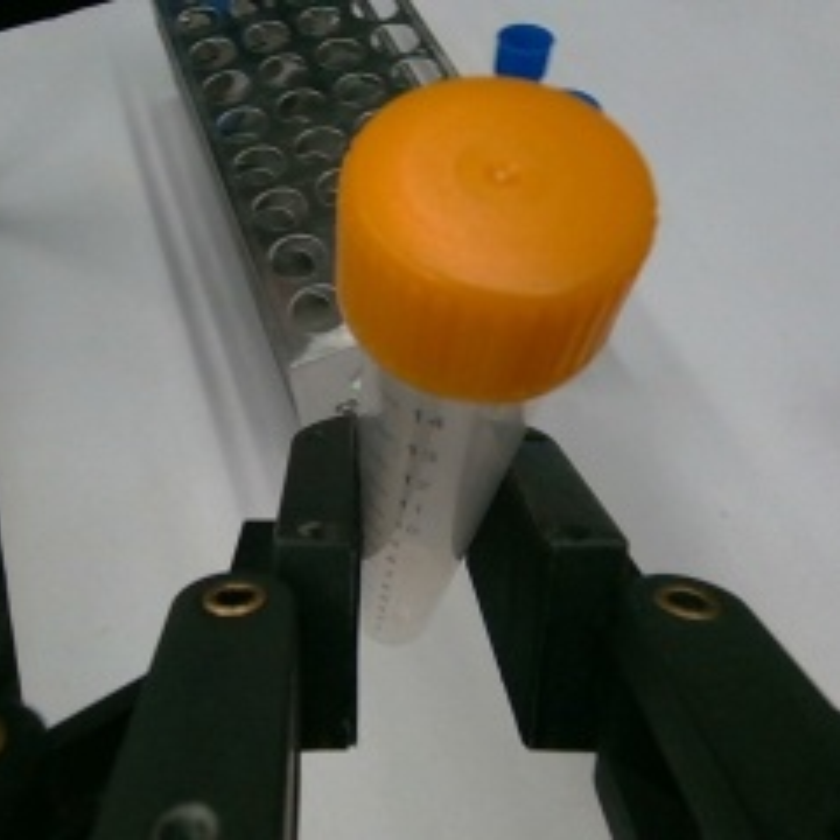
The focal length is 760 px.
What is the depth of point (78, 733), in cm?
6.3
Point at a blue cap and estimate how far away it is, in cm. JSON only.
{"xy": [523, 57], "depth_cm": 21.3}
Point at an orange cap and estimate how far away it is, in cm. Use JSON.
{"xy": [495, 183], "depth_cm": 4.8}
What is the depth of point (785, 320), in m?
0.312
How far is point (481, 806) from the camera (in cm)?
23.5
